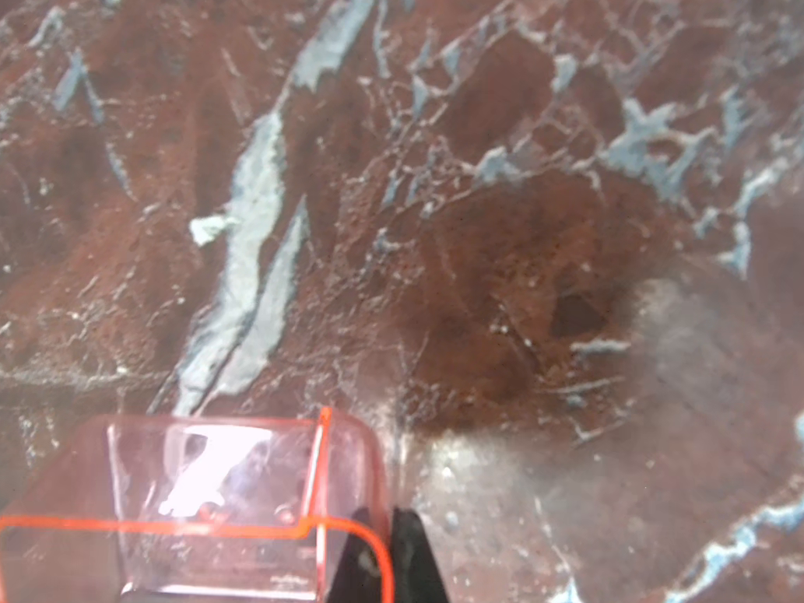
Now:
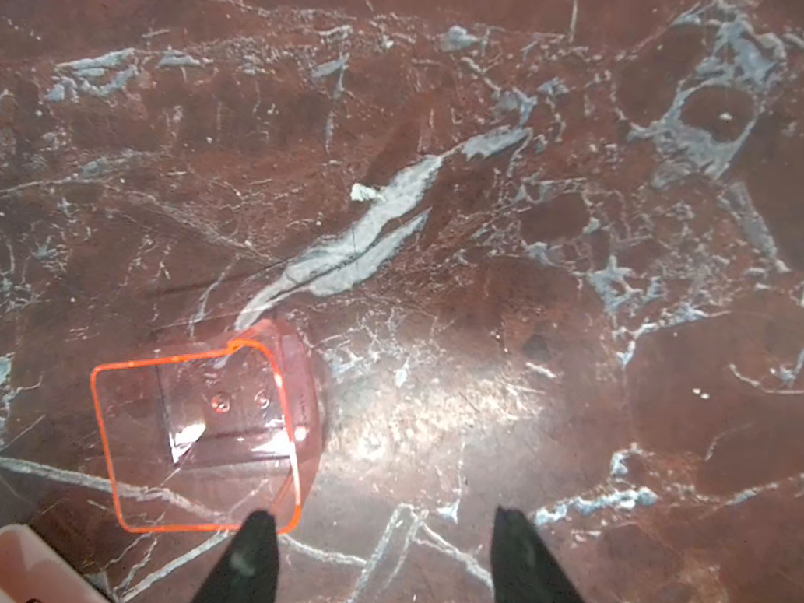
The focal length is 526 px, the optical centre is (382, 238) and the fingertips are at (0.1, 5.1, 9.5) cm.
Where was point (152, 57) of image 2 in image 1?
out of view
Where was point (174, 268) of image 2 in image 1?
[69, 440]
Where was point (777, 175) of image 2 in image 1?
out of view
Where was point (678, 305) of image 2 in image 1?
[799, 115]
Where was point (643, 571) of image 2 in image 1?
out of view
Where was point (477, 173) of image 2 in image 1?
[338, 101]
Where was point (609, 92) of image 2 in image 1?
out of view
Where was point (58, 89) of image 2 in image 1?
out of view
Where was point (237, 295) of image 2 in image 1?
[148, 438]
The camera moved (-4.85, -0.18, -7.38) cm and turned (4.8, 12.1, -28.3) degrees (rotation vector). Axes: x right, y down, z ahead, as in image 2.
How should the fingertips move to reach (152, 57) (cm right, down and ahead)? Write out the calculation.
In image 1: out of view, so can't triangulate
Estimated depth ≈ 17.7 cm
Right of the camera ≈ -7.7 cm
Down from the camera ≈ -5.7 cm
Offset = (right, down, depth) - fingertips = (-7.7, -5.7, 17.7) - (0.1, 5.1, 9.5) = (-7.8, -10.8, 8.2) cm
Between the fingers? no
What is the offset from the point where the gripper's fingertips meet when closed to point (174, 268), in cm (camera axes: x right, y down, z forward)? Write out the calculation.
In image 1: (69, 440)
Lens distortion: small
Without the rotation = (69, 440) rotated by (-4.8, -12.1, 28.3) degrees = (-204, 290)
Shift in x = -204 - 174 = -378 px
Pixels from centre = -204 - 382 = -586 px
Depth = (focal length * move right - pixels from centre * move ahead) / shift = (526 * (-4.85) - (-586) * (-7.38)) / (-378) = (-2551.1 - 4324.68) / (-378) = -6875.78 / (-378) = 18.2 cm
Right of the camera = (x - centre x) * depth / focal length = (174 - 382) * 18.2 / 526 = -7.2 cm
Down from the camera = (y - centre y) * depth / focal length = (268 - 238) * 18.2 / 526 = 1.0 cm
Offset = (right, down, depth) - fingertips = (-7.2, 1.0, 18.2) - (0.1, 5.1, 9.5) = (-7.3, -4.1, 8.7) cm
Between the fingers? no
